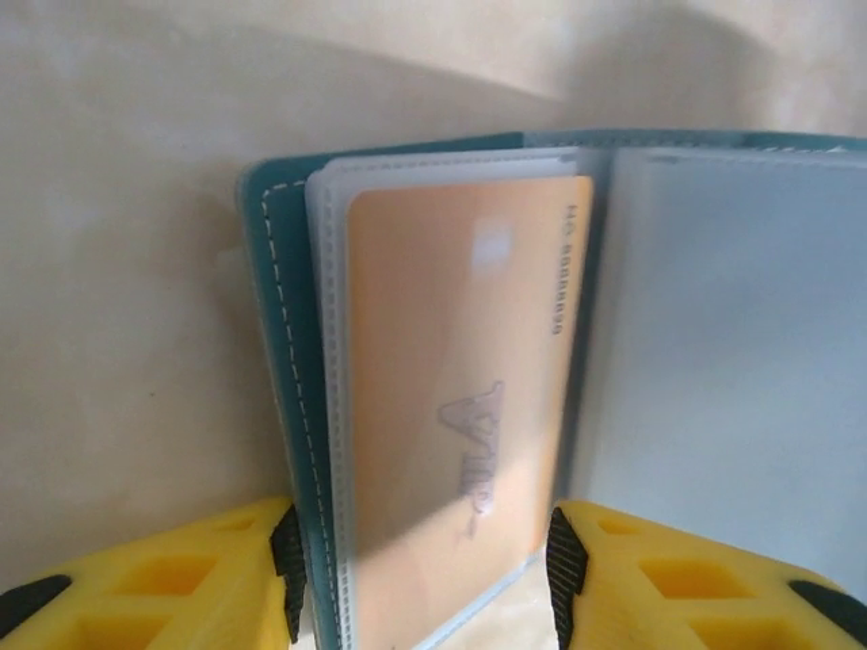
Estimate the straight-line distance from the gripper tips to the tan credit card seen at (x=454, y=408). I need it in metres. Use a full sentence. From the end effector fingertips to the tan credit card seen at (x=454, y=408) it is 0.021 metres.
